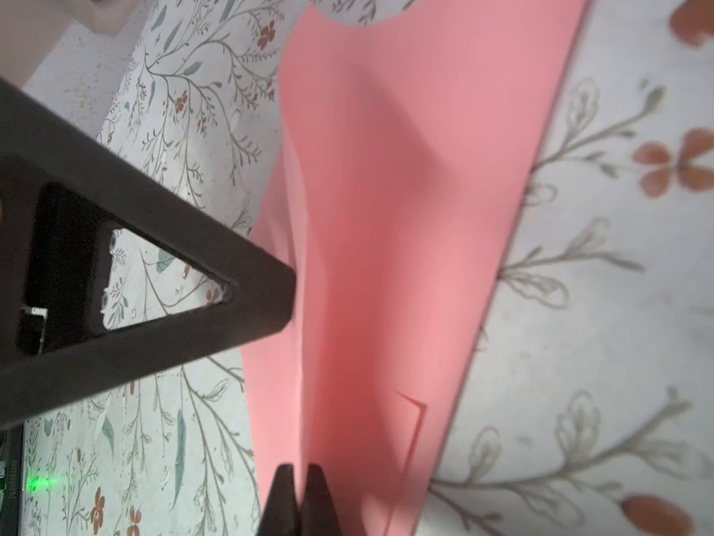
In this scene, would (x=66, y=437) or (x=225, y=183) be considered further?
(x=66, y=437)

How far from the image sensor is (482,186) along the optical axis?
0.092m

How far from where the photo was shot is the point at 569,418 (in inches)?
2.87

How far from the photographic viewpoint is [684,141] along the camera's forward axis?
7.5cm

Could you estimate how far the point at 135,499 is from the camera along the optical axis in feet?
0.496

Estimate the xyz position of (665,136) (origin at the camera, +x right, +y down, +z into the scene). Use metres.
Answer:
(0.055, -0.022, 0.076)

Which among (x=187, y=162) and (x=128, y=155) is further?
(x=128, y=155)

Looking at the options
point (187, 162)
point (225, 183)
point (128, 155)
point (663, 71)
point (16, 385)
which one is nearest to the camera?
point (16, 385)

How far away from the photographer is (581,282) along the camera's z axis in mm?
78

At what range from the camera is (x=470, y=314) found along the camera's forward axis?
0.285 feet

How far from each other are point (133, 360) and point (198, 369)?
0.280 feet

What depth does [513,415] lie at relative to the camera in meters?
0.078

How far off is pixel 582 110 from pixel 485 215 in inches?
1.06

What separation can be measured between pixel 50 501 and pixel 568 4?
353mm

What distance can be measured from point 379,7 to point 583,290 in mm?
111

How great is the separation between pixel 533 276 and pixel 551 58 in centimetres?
4.8

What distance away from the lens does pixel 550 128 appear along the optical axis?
0.289 ft

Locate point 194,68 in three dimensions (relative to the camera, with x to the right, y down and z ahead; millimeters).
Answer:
(-109, -125, 229)

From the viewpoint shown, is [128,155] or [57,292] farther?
[128,155]

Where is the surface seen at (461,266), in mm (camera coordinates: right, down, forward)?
(24, 0, 90)

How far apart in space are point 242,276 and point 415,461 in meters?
0.057

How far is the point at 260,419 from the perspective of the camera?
0.117 metres

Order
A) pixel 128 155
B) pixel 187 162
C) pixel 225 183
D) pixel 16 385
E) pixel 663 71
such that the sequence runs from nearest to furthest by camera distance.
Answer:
1. pixel 16 385
2. pixel 663 71
3. pixel 225 183
4. pixel 187 162
5. pixel 128 155
